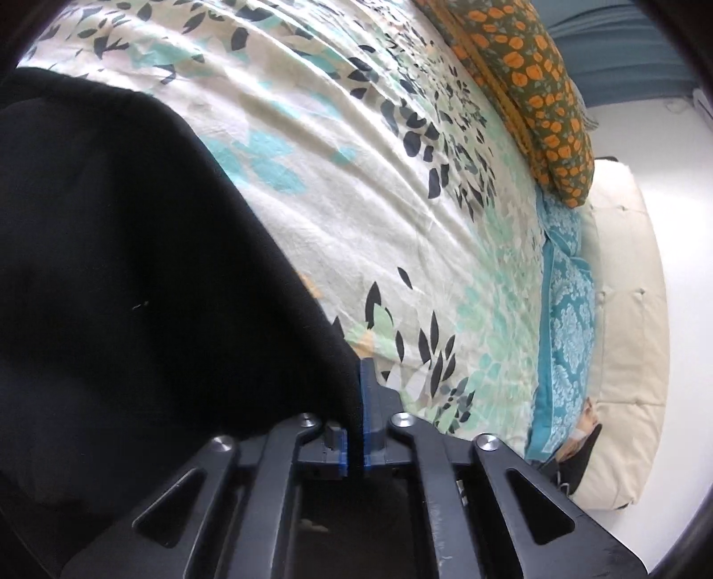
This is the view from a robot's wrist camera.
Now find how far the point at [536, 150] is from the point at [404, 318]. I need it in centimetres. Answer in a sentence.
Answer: The vector from the point at [404, 318] to the point at [536, 150] has a length of 88.3 centimetres.
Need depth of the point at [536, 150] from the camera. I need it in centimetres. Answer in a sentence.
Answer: Relative to the camera, the point at [536, 150] sits at a depth of 67.7 centimetres.
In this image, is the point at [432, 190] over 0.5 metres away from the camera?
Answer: No.
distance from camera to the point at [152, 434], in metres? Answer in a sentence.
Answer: The point at [152, 434] is at a depth of 0.090 metres.
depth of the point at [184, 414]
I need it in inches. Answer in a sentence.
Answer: The point at [184, 414] is at a depth of 4.1 inches.
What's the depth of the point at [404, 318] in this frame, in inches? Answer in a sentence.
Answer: From the viewpoint of this photo, the point at [404, 318] is 9.1 inches away.
